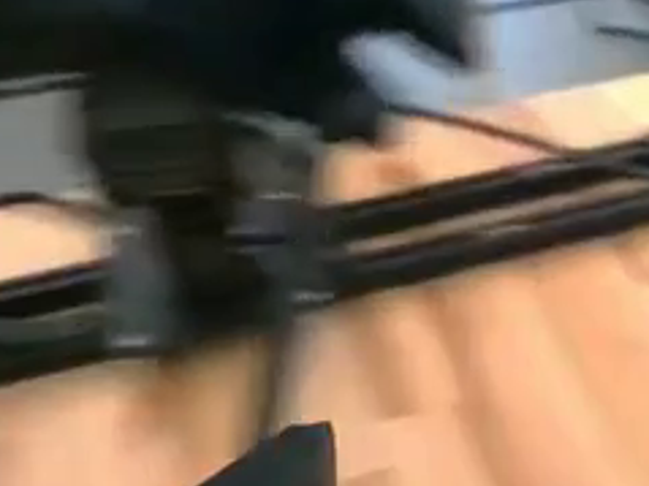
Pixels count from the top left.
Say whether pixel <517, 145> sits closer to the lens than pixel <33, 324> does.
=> No.
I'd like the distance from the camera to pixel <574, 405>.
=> 471mm.
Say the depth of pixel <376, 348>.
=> 526mm.
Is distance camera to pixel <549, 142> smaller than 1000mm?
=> Yes.
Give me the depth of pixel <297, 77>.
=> 170mm.
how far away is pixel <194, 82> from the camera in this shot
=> 167mm.
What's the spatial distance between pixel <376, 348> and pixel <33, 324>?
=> 203mm.
